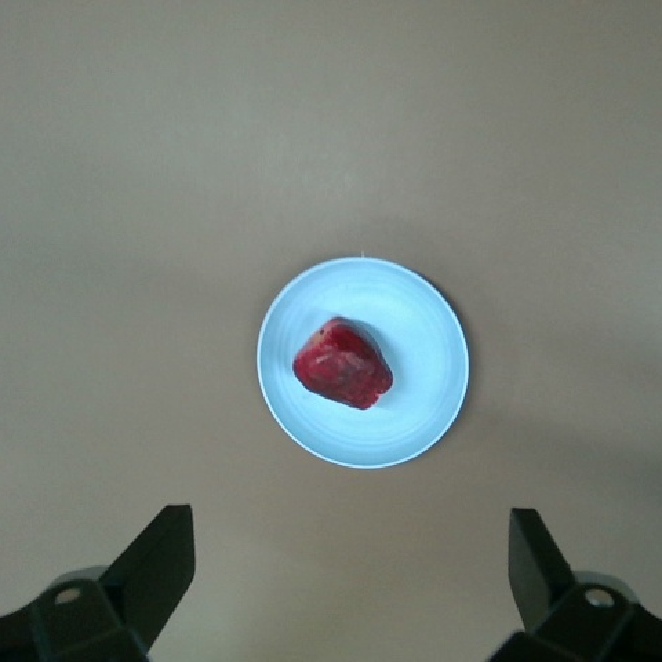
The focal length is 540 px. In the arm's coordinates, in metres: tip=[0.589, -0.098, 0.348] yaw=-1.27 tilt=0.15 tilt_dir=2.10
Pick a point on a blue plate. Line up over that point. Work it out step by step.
Blue plate: at (421, 359)
Spot straight below the gripper: (427, 358)
Error right in the picture: about -0.007 m
Error up in the picture: about -0.001 m
Picture right, in the arm's axes = (cos(yaw), sin(yaw)) = (cos(-1.27), sin(-1.27)) = (0.296, -0.955)
Picture up, in the arm's axes = (-sin(yaw), cos(yaw)) = (0.955, 0.296)
Move = error right * picture right + error up * picture up = -0.007 * (0.296, -0.955) + (-0.001) * (0.955, 0.296) = (-0.003, 0.006) m
New position = tip + move = (0.589, -0.098) + (-0.003, 0.006) = (0.586, -0.092) m
Length of the move = sqrt((-0.003)^2 + 0.006^2) = 0.007 m
Lined up already (within 0.02 m)? 0.007 < 0.02, so yes
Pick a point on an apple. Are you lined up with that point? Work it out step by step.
Apple: at (344, 364)
Spot straight below the gripper: (427, 358)
Error right in the picture: about -0.066 m
Error up in the picture: about 0.005 m
Picture right, in the arm's axes = (cos(yaw), sin(yaw)) = (cos(-1.27), sin(-1.27)) = (0.296, -0.955)
Picture up, in the arm's axes = (-sin(yaw), cos(yaw)) = (0.955, 0.296)
Move = error right * picture right + error up * picture up = -0.066 * (0.296, -0.955) + 0.005 * (0.955, 0.296) = (-0.015, 0.065) m
New position = tip + move = (0.589, -0.098) + (-0.015, 0.065) = (0.574, -0.033) m
Length of the move = sqrt((-0.015)^2 + 0.065^2) = 0.067 m
Lined up (within 0.02 m)? 0.067 >= 0.02, so no
